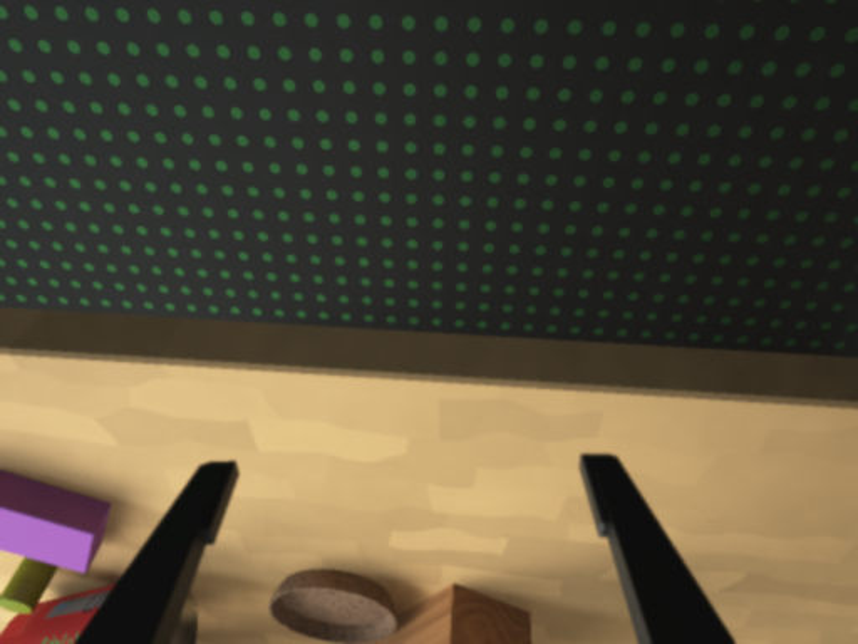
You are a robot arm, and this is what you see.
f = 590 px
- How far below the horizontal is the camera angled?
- ~49°
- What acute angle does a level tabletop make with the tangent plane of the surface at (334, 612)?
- ~0°
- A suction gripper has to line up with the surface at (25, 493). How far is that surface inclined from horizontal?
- ~90°
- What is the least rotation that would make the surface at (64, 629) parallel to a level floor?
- ~80°
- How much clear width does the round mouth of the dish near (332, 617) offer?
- ~7.9 centimeters
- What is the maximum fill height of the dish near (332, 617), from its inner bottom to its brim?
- ~1.0 centimeters
